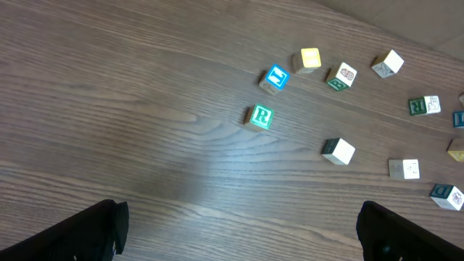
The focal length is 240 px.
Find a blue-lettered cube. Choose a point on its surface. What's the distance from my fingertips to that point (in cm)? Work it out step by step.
Where the fingertips would meet: at (230, 214), depth ≈ 9.5 cm
Blue-lettered cube: at (274, 80), depth ≈ 34.4 cm
Forward = object depth − fingertip depth = 34.4 − 9.5 = 24.9 cm
Right of the fingertips ≈ 6.2 cm
Down from the fingertips ≈ -10.8 cm
Straight-line distance = √(forward² + right² + down²) = √(24.9² + 6.2² + (-10.8)²) = 27.8 cm
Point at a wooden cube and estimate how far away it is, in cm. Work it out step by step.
Position in the image: (445, 194)
Edge pixels: (444, 208), (449, 184)
Size in the image = √((449 − 444)² + (208 − 184)²) = 25 px
True size ≈ 4.2 cm
Distance = focal length × true size ÷ size in the image = 240 × 4.2 ÷ 25 = 40.3 cm
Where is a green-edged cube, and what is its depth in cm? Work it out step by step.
Position in the image: (258, 119)
Edge pixels: (254, 130), (264, 106)
Size in the image = √((264 − 254)² + (130 − 106)²) = 26 px
True size ≈ 3.7 cm
Distance = focal length × true size ÷ size in the image = 240 × 3.7 ÷ 26 = 34.2 cm
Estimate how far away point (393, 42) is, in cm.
44.0
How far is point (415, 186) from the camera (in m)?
0.412
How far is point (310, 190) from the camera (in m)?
0.369
